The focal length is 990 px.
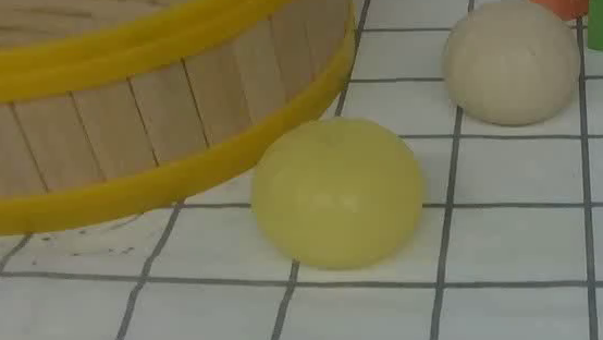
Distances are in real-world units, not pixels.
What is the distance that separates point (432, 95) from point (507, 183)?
6.7 cm

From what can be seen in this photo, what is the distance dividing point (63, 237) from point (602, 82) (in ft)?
0.682

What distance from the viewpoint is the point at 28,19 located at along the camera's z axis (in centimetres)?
43.6

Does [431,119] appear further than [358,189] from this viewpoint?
Yes

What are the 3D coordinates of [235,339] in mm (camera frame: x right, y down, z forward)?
(-20, 52, 307)

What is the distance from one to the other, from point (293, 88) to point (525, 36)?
0.287 feet

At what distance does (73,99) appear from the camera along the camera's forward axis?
1.085 feet

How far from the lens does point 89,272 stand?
0.350 m

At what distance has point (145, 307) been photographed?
32.8cm

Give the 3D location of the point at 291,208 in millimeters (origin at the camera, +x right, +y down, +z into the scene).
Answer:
(-3, 12, 315)

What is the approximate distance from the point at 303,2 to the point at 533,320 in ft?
0.492

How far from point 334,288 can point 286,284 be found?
0.63 inches

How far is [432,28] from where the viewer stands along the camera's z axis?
0.436 metres

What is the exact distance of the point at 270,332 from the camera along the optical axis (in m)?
0.305

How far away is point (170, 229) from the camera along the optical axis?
359 millimetres

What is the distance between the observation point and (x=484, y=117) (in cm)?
36.6

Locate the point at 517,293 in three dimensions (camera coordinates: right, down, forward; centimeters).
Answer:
(6.6, 3.8, 29.7)

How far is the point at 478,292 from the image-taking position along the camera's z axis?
0.988 feet
